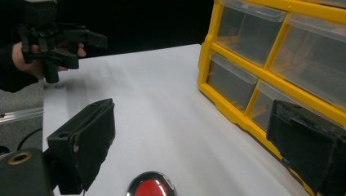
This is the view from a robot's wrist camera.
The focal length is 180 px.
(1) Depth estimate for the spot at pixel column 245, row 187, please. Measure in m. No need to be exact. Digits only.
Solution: 0.24
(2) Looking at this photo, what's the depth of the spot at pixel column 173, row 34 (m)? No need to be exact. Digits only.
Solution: 0.75
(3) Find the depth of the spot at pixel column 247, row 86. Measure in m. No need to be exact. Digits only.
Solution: 0.31
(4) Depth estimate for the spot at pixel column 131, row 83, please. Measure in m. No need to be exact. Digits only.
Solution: 0.42
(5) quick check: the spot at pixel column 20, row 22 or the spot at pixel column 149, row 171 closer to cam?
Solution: spot at pixel column 149, row 171
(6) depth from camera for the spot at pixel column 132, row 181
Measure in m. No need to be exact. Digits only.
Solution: 0.23
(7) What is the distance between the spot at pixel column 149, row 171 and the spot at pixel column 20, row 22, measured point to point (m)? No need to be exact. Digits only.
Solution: 0.31
